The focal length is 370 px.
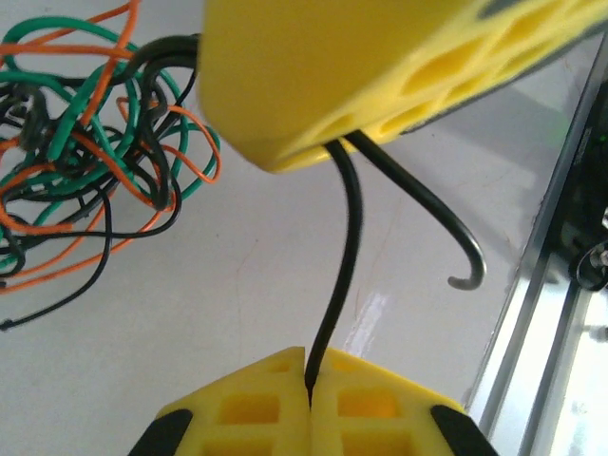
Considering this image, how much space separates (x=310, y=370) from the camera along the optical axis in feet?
0.25

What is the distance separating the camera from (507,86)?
28.9 cm

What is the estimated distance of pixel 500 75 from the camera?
55 millimetres

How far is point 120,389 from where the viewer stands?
0.15m

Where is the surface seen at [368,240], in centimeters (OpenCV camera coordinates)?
(3.6, 0.8, 21.2)

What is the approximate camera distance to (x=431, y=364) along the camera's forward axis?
8.02 inches

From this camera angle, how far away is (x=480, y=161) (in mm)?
258

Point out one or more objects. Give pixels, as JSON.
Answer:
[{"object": "cables", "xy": [90, 142]}]

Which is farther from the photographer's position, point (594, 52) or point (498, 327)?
point (594, 52)

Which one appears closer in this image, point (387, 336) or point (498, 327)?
point (387, 336)

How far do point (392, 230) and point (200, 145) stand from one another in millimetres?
118

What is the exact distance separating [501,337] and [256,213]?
0.16 metres

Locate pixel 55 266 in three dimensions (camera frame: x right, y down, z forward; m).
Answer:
(-0.108, 0.017, 0.160)

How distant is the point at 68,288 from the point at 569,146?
1.149ft

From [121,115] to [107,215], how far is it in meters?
0.06

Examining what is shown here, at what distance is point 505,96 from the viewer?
287 millimetres

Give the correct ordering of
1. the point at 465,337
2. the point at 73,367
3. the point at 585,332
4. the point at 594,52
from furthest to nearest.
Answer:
the point at 594,52, the point at 585,332, the point at 465,337, the point at 73,367

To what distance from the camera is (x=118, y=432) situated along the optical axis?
5.93 inches
